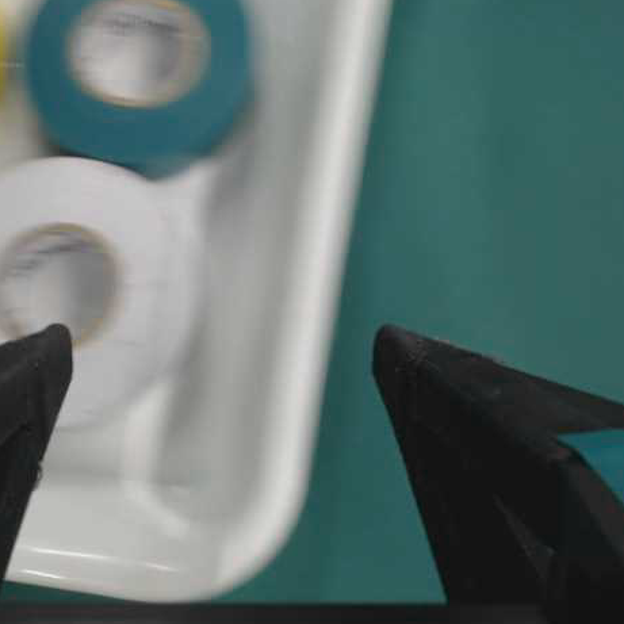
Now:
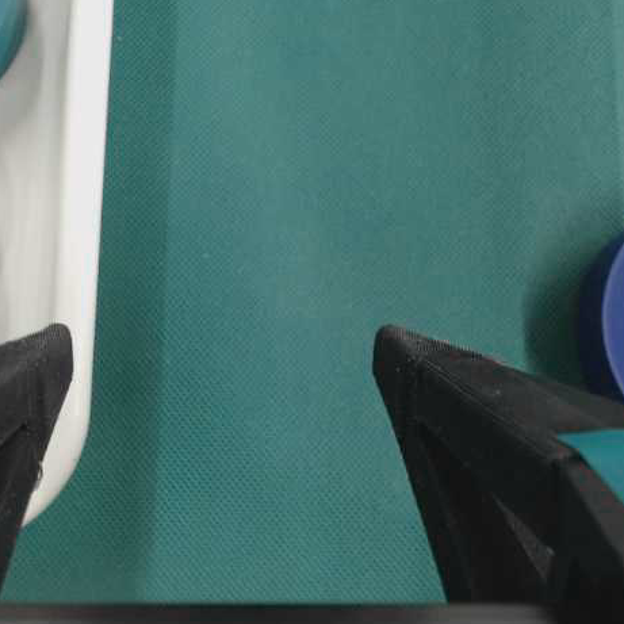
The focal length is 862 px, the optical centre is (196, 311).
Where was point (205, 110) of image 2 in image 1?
[418, 206]
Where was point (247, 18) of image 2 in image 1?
[468, 122]
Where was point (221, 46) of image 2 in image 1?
[440, 146]
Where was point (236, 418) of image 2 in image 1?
hidden
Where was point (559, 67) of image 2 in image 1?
out of view
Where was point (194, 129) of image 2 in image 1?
[406, 223]
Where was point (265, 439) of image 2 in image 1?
hidden
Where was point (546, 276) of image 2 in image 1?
out of view
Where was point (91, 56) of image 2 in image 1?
[337, 150]
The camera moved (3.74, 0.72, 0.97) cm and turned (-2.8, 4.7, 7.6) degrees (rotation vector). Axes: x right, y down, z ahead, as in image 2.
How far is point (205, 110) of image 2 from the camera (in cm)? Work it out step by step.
Same point in image 1: (418, 206)
Lens distortion: small
Without the rotation = (418, 206) rotated by (2.8, -4.7, -7.6) degrees = (327, 142)
Disparity in x = 327 - 205 = 122 px
Pixels from centre = 327 - 196 = 131 px
Depth = (focal length · move right - pixels from centre · move ahead) / disparity = (862 · 3.74 - 131 · 0.97) / 122 = (3223.88 - 127.07) / 122 = 3096.81 / 122 = 25.4 cm
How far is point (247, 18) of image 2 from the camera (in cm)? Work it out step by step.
Same point in image 1: (468, 122)
Lens distortion: small
Without the rotation = (468, 122) rotated by (2.8, -4.7, -7.6) degrees = (366, 52)
Disparity in x = 366 - 247 = 119 px
Pixels from centre = 366 - 196 = 170 px
Depth = (focal length · move right - pixels from centre · move ahead) / disparity = (862 · 3.74 - 170 · 0.97) / 119 = (3223.88 - 164.9) / 119 = 3058.98 / 119 = 25.7 cm
